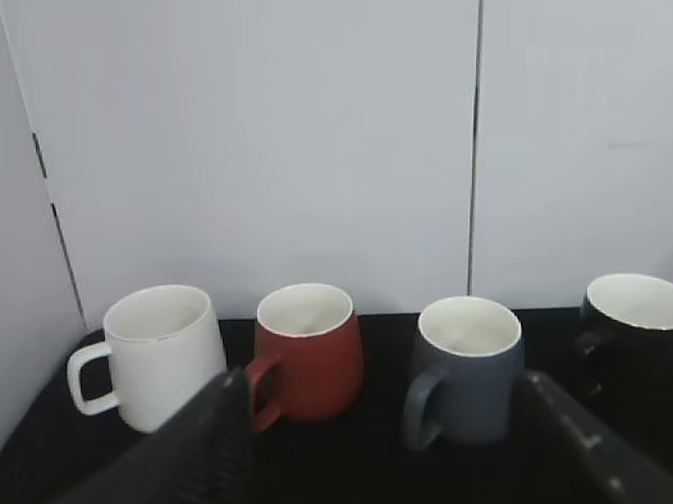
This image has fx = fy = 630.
**Point 402,26 — depth?**
56.3 cm

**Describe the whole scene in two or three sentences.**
Four mugs stand in a row on a black surface in front of pale panels. From left to right they are white, red, dark grey-blue and black, and all have white insides. Two dark, blurry gripper fingers reach in from the bottom of the view.

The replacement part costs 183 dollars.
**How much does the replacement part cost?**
183 dollars

**What's the as-the-crow-flies distance from the white mug at 155,356 to point 466,94?**
36.0 cm

**So how far away from us is the white mug at 155,356 in this picture?**
50.3 cm

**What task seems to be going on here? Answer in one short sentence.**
The gripper seems to be getting ready to pick up a mug.

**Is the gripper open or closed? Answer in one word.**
Open

**Guess how far point 229,155 is from the lens.**
61.0 cm

